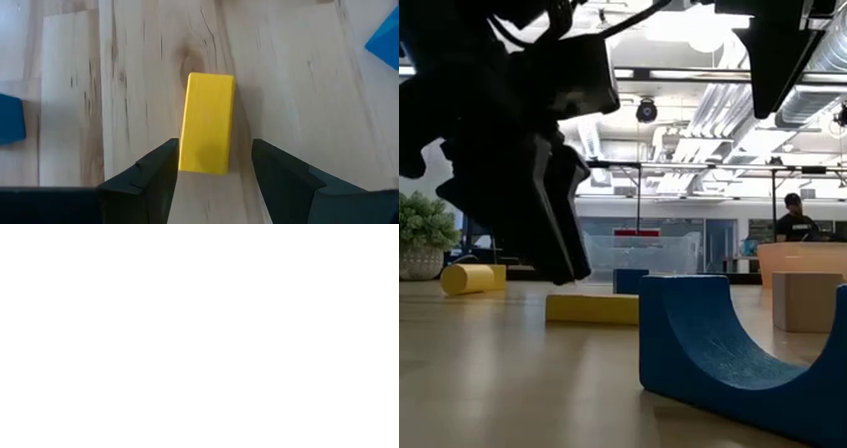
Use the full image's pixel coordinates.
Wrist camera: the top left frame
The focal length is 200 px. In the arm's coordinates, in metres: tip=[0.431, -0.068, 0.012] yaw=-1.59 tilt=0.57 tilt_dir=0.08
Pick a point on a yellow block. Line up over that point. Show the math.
Yellow block: at (206, 123)
Going straight down, the gripper lands at: (219, 149)
Gap right in the image: about -0.007 m
Gap up in the image: about 0.014 m
Image right, in the arm's axes = (cos(yaw), sin(yaw)) = (cos(-1.59), sin(-1.59)) = (-0.019, -1.000)
Image up, in the arm's axes = (-sin(yaw), cos(yaw)) = (1.000, -0.019)
Move = gap right * image right + gap up * image up = -0.007 * (-0.019, -1.000) + 0.014 * (1.000, -0.019) = (0.014, 0.007) m
Target = tip + move = (0.431, -0.068) + (0.014, 0.007) = (0.445, -0.061) m
Distance to move = sqrt(0.014^2 + 0.007^2) = 0.016 m
Lined up before the move (within 0.02 m)? 0.016 < 0.02, so yes
